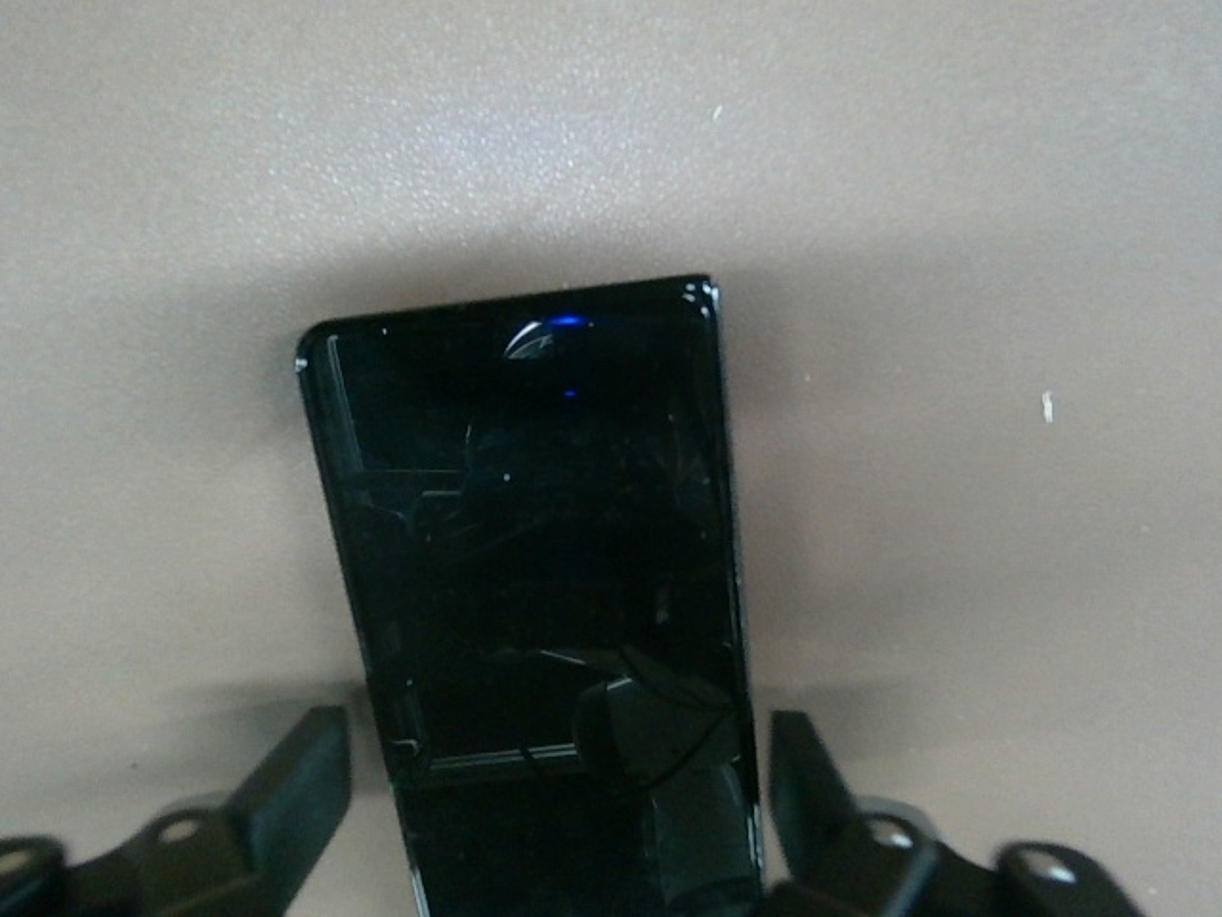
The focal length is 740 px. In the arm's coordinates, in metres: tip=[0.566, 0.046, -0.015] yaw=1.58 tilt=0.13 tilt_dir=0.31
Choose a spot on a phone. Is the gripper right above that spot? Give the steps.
Phone: pixel (526, 518)
Where the gripper would land: (567, 730)
Error right in the picture ≈ -0.004 m
Error up in the picture ≈ 0.057 m
Picture right, in the arm's axes = (cos(yaw), sin(yaw)) = (cos(1.58), sin(1.58)) = (-0.009, 1.000)
Picture up, in the arm's axes = (-sin(yaw), cos(yaw)) = (-1.000, -0.009)
Move = error right * picture right + error up * picture up = -0.004 * (-0.009, 1.000) + 0.057 * (-1.000, -0.009) = (-0.057, -0.005) m
Goal = tip + move = (0.566, 0.046) + (-0.057, -0.005) = (0.509, 0.041) m
Length of the move = sqrt((-0.057)^2 + (-0.005)^2) = 0.057 m
Lined up (within 0.02 m)? 0.057 >= 0.02, so no
